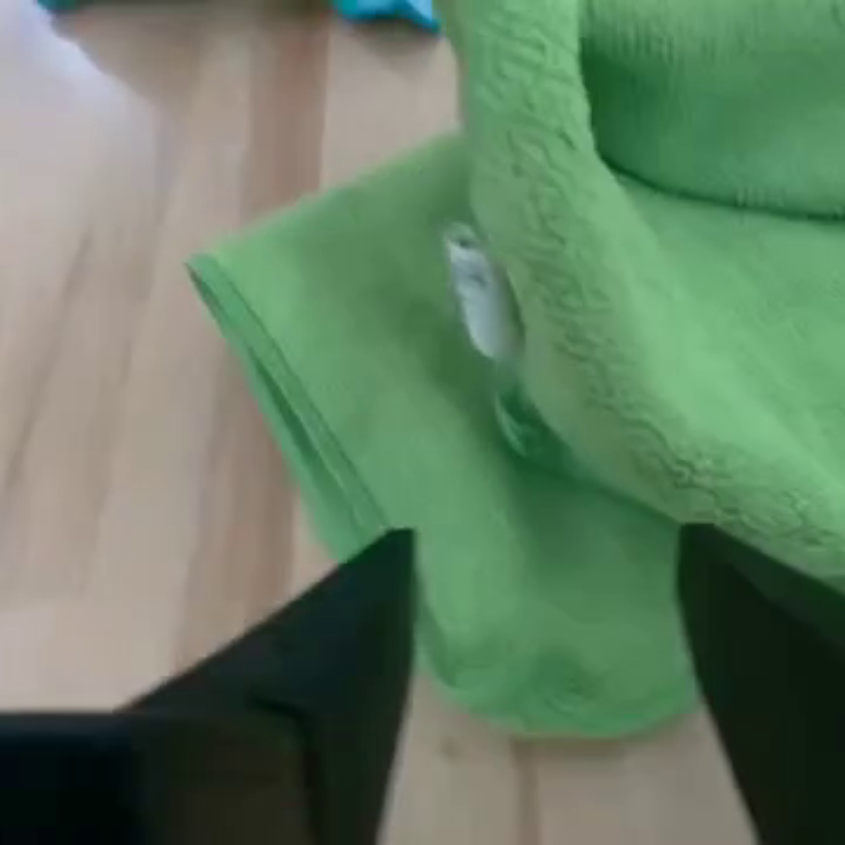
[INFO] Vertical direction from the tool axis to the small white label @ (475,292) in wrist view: up
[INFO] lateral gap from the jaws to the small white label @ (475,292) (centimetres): left 1.0
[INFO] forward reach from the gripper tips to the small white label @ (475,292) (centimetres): 3.3
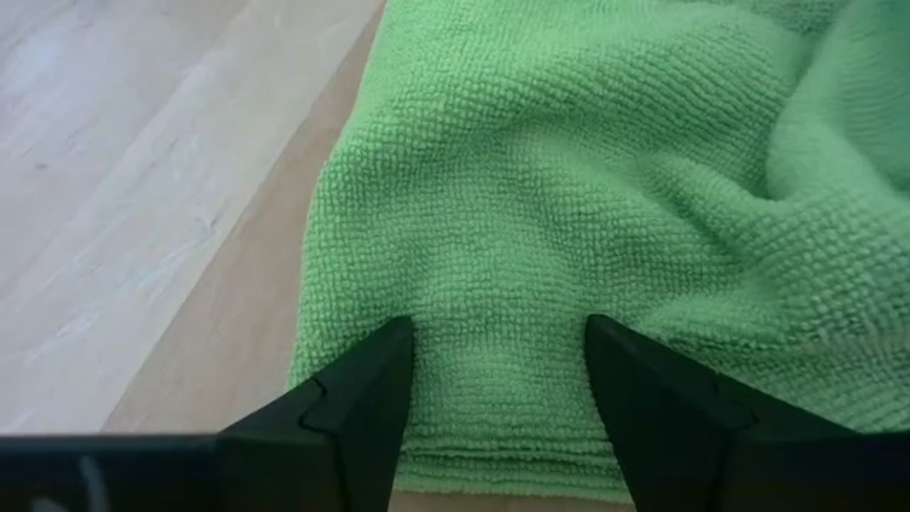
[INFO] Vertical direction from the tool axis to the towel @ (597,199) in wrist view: up
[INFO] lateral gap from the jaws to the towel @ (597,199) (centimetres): right 2.2
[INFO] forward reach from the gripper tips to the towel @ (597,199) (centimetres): 0.9
